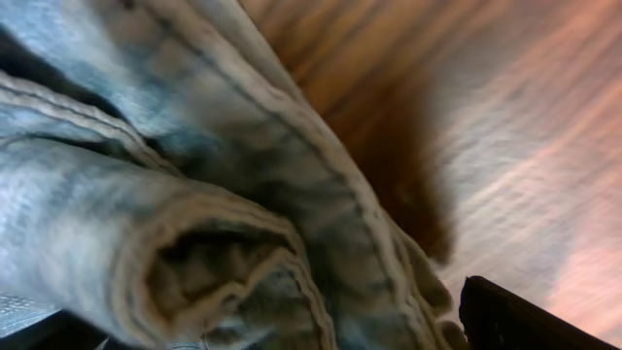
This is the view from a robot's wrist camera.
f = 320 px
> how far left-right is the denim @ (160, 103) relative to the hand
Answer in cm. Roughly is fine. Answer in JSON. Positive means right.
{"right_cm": -3}
